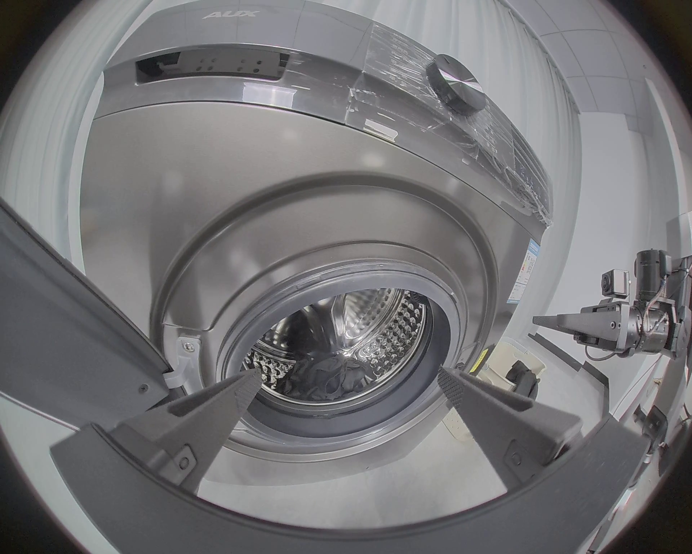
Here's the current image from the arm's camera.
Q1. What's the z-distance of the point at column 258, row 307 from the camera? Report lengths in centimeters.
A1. 13.9

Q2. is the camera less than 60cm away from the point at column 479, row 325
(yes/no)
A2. Yes

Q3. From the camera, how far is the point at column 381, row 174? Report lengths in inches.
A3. 4.9

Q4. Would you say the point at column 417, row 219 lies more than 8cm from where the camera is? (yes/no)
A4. Yes

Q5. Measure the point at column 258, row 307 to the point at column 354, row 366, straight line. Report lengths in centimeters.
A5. 37.7

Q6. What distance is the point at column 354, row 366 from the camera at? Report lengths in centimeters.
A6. 44.3

